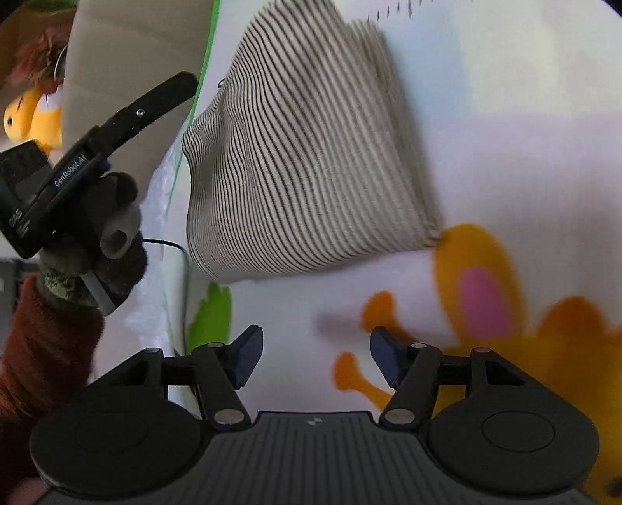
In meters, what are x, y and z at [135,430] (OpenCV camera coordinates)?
(-0.037, 0.034, 0.043)

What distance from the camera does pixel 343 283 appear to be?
0.19 m

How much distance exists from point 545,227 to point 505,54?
0.10m

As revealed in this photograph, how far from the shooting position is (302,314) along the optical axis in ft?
0.73

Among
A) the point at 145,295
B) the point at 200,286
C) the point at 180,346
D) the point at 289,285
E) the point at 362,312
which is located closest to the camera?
the point at 362,312

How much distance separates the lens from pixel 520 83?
10.2cm

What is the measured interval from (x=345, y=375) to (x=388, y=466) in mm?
152

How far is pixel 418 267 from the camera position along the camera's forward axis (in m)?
0.15

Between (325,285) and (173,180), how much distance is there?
49.3 cm

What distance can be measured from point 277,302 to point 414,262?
0.433 feet

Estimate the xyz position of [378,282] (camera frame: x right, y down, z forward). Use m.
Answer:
(0.039, 0.012, 0.172)

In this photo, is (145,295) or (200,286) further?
(145,295)

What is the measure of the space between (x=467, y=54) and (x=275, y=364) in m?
0.28

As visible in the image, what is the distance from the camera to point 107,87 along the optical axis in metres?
0.38

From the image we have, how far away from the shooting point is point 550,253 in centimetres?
9.9

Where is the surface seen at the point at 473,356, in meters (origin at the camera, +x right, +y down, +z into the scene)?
(0.054, 0.032, 0.083)

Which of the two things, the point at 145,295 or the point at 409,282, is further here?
the point at 145,295

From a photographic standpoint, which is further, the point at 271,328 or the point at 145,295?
the point at 145,295

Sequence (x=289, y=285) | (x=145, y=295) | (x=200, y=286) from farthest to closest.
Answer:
(x=145, y=295) > (x=200, y=286) > (x=289, y=285)

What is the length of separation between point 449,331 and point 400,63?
0.18 meters

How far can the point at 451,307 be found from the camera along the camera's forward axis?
0.14 metres

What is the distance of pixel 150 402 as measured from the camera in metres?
0.05

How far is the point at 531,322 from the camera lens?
0.10 metres
